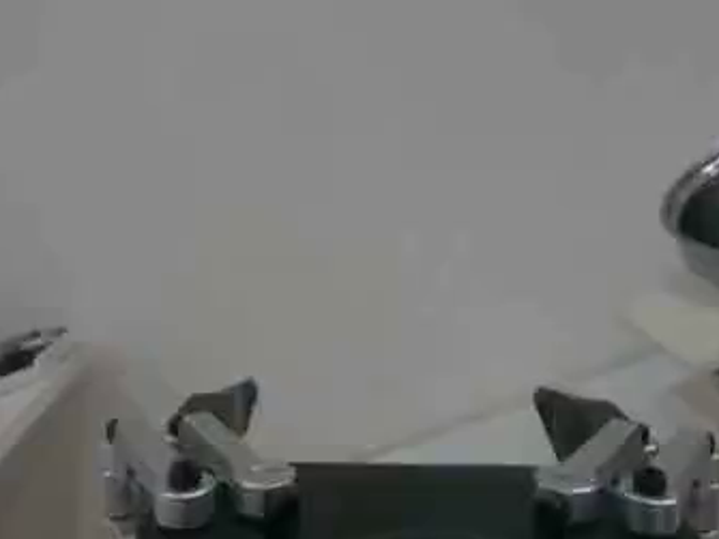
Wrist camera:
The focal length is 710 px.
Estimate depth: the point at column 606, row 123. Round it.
26 in
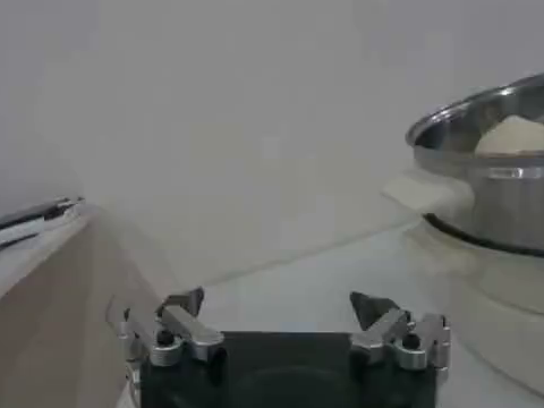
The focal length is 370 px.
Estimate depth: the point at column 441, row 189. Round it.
11 in
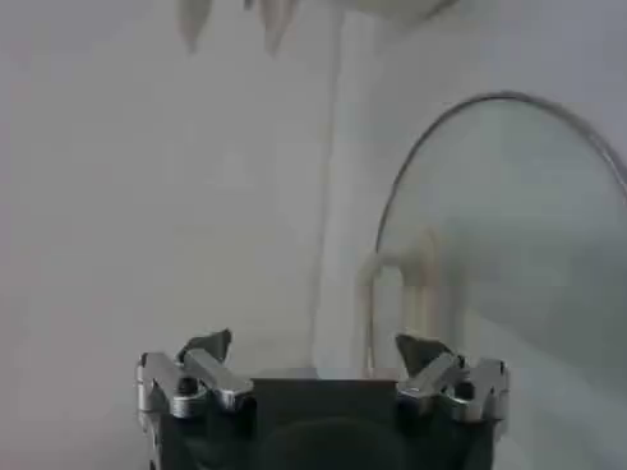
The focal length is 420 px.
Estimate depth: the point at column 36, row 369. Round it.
25 in
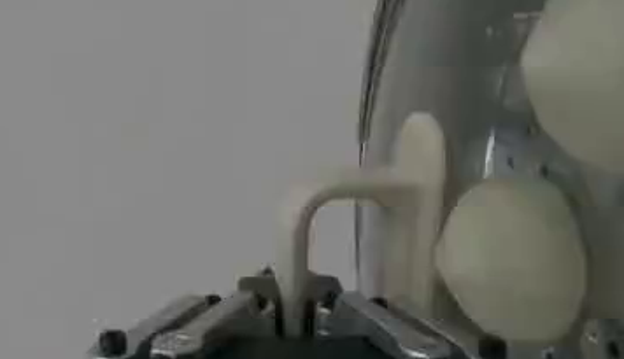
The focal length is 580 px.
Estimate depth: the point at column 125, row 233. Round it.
22 in
